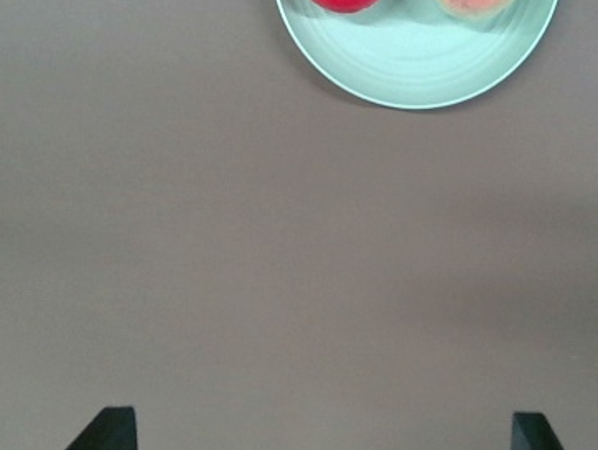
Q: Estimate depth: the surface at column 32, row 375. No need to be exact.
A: 0.63m
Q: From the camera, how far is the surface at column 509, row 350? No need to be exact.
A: 0.58m
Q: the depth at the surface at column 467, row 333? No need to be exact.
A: 0.58m
